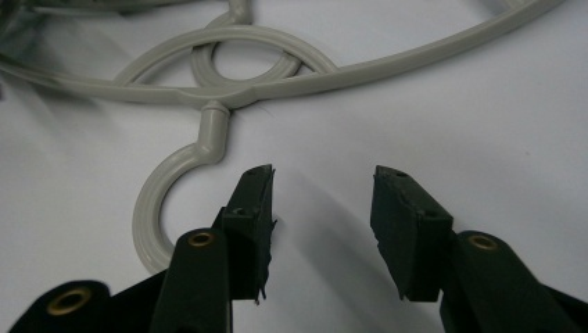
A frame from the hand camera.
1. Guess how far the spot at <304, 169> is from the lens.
137 millimetres
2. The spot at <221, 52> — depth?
177 millimetres
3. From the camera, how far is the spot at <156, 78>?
174 millimetres
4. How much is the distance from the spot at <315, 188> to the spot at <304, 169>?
10 millimetres
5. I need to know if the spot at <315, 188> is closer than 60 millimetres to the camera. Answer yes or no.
no
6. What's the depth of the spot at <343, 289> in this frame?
114 millimetres
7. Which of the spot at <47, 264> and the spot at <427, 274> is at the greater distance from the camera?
the spot at <47, 264>
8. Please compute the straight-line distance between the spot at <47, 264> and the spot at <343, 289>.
129 millimetres
